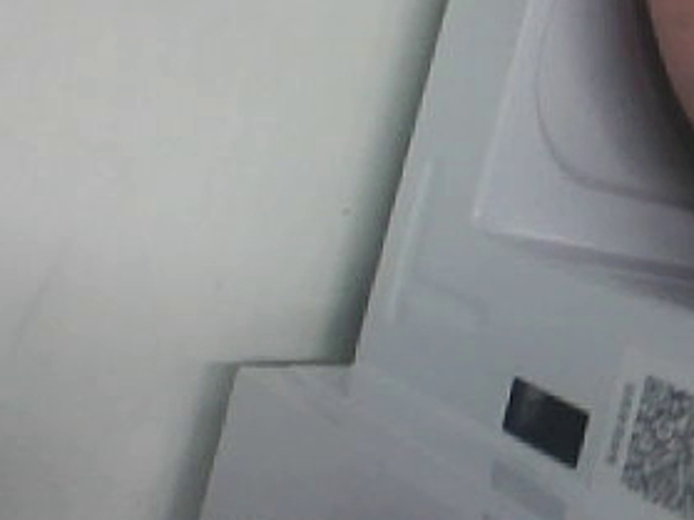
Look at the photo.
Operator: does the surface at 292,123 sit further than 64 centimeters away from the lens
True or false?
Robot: false
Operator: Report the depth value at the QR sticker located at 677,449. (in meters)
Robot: 0.208 meters
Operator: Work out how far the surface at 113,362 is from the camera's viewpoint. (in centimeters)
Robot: 29.9 centimeters
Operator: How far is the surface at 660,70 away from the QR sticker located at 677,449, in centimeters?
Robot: 13.4 centimeters
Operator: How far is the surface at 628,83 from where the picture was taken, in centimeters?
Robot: 30.8 centimeters
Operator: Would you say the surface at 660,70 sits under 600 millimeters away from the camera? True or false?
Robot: true
